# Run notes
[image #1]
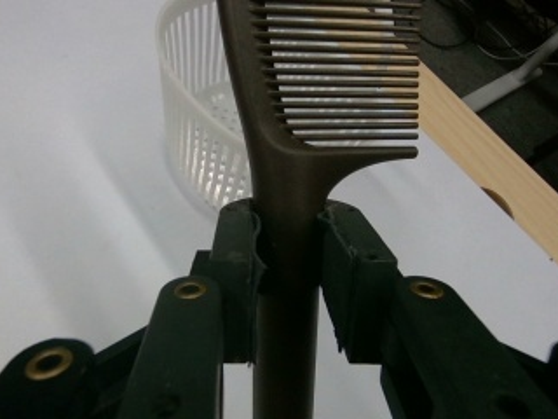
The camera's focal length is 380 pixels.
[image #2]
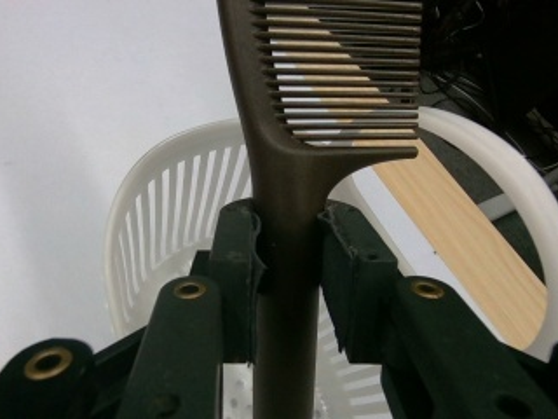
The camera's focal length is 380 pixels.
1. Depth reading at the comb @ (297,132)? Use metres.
Its depth is about 0.091 metres.
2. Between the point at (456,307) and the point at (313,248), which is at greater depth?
The more distant is the point at (313,248).
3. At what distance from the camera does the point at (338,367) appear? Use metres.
Somewhere near 0.190 metres.
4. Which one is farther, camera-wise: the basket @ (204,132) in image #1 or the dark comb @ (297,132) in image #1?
That's the basket.
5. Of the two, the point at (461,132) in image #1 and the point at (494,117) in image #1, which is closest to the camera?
The point at (461,132) in image #1 is closest.
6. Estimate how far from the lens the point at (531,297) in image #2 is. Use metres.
0.299 metres or so.
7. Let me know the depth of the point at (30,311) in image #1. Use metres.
The point at (30,311) in image #1 sits about 0.208 metres away.
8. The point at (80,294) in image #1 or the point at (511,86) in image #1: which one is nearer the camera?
the point at (80,294) in image #1
